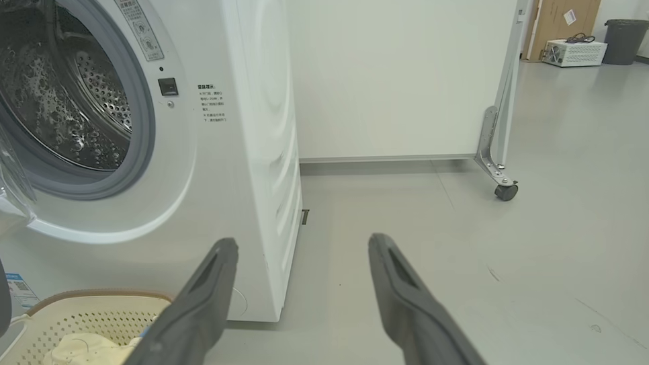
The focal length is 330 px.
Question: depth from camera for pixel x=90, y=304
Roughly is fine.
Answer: About 55 centimeters

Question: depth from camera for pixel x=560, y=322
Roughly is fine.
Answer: About 63 centimeters

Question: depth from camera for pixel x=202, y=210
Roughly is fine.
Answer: About 48 centimeters

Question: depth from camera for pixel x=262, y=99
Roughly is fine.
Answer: About 50 centimeters

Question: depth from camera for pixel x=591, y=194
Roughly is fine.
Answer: About 101 centimeters

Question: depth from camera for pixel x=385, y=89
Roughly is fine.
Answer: About 103 centimeters

